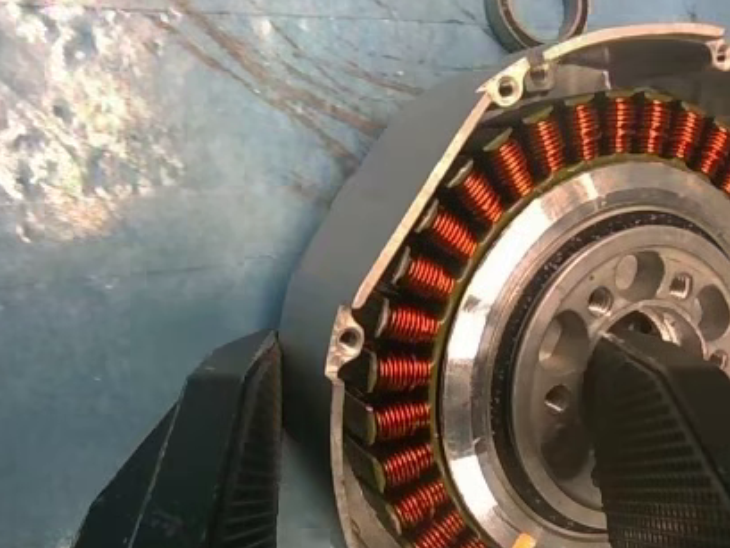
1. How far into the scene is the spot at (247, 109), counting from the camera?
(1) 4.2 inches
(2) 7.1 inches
1
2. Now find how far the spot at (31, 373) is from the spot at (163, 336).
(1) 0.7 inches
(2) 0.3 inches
1
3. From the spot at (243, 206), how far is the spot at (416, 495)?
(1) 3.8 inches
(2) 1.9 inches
2
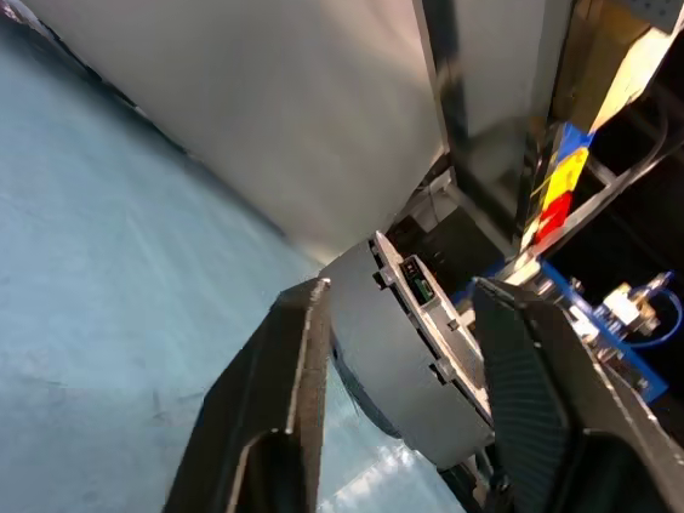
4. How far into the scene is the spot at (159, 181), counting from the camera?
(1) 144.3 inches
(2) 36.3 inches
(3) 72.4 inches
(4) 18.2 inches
4
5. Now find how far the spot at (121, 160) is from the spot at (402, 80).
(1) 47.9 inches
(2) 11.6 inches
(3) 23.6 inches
3
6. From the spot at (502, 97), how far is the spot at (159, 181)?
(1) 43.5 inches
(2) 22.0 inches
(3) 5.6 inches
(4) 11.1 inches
2
